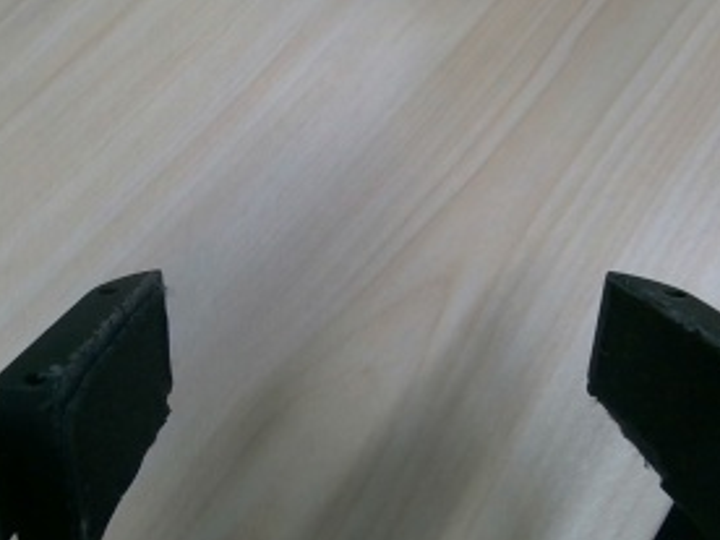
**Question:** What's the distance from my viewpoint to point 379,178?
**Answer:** roughly 0.151 m

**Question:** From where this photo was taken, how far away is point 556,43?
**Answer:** roughly 0.168 m

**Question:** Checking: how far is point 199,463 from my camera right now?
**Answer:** roughly 0.127 m

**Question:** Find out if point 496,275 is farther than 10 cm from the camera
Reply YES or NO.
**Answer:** YES

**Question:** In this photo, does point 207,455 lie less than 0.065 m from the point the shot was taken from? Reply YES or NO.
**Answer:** NO

